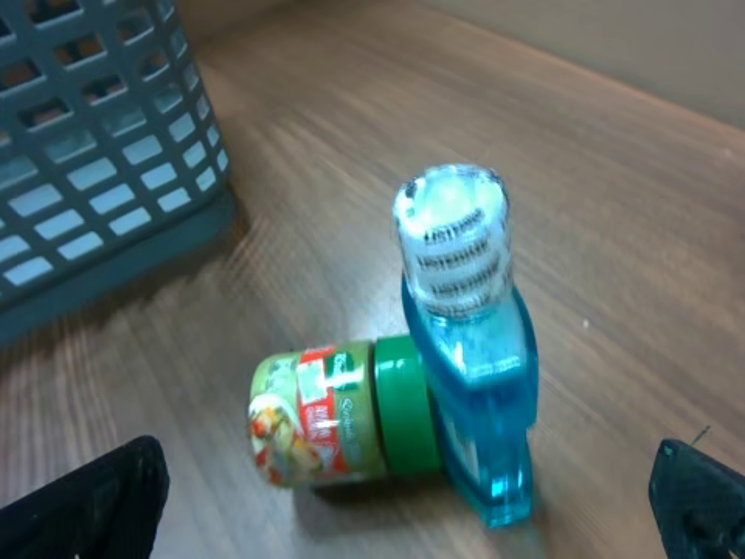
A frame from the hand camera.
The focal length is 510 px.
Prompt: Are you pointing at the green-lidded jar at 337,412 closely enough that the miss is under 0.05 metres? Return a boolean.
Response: False

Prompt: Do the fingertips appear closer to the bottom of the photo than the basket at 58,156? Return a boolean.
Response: True.

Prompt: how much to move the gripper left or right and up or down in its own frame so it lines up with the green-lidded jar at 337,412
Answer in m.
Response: The sideways and vertical offset from the gripper's axis to the green-lidded jar at 337,412 is 0.032 metres left and 0.074 metres down.

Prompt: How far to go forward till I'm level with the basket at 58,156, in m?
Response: The approach-axis offset between the TCP and the basket at 58,156 is 0.237 metres.

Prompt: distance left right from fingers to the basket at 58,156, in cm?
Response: For the fingers to line up with the basket at 58,156, the hand should shift 21.8 centimetres left.

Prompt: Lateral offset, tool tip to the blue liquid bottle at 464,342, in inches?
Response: I need to move sideways to line up with the blue liquid bottle at 464,342, and the move is 0.6 inches right.

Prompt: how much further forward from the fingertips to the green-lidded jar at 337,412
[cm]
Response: The approach-axis offset between the TCP and the green-lidded jar at 337,412 is 10.5 centimetres.

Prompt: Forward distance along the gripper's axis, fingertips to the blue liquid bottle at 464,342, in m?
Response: Ignoring sideways offset, the blue liquid bottle at 464,342 is ahead of the fingertips along the tool axis by 0.057 metres.

